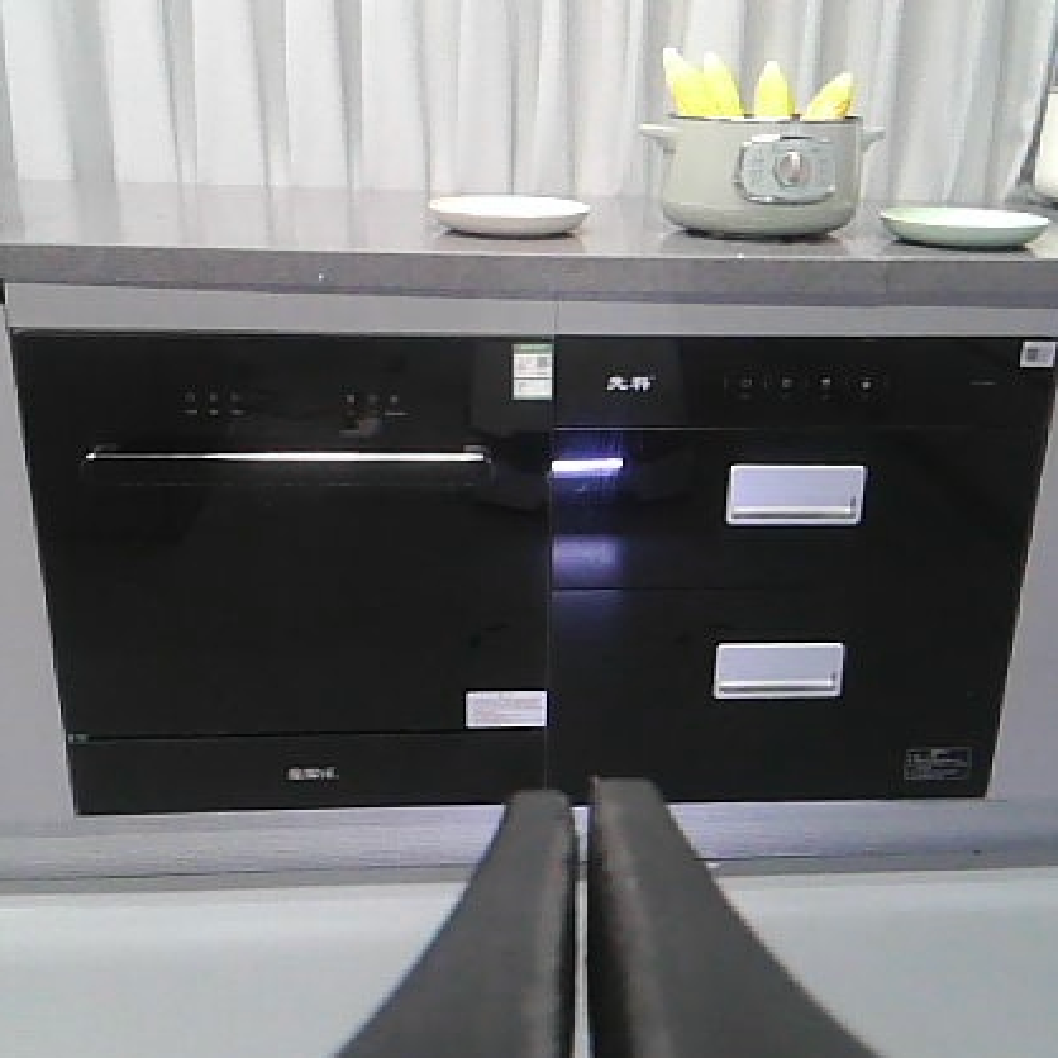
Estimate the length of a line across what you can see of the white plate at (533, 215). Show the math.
Real size ≈ 17.9 cm
Edge pixels: (434, 215), (588, 215)
Size in pixels = 588 − 434 = 154 px
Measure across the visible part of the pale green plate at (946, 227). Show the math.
Real size ≈ 17.6 cm
Edge pixels: (887, 227), (1046, 227)
Size in pixels = 1046 − 887 = 159 px
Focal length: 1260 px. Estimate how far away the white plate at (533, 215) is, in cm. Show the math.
Depth = focal length × real size ÷ size in pixels = 1260 × 17.9 ÷ 154 = 146.5 cm
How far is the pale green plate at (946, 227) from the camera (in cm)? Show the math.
Depth = focal length × real size ÷ size in pixels = 1260 × 17.6 ÷ 159 = 139.5 cm
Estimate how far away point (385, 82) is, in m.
1.865
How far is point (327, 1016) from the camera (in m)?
1.413
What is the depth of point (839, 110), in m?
1.534
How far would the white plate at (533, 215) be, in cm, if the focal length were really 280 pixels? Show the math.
Depth = focal length × real size ÷ size in pixels = 280 × 17.9 ÷ 154 = 32.5 cm
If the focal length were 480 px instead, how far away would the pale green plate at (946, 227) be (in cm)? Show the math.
Depth = focal length × real size ÷ size in pixels = 480 × 17.6 ÷ 159 = 53.1 cm
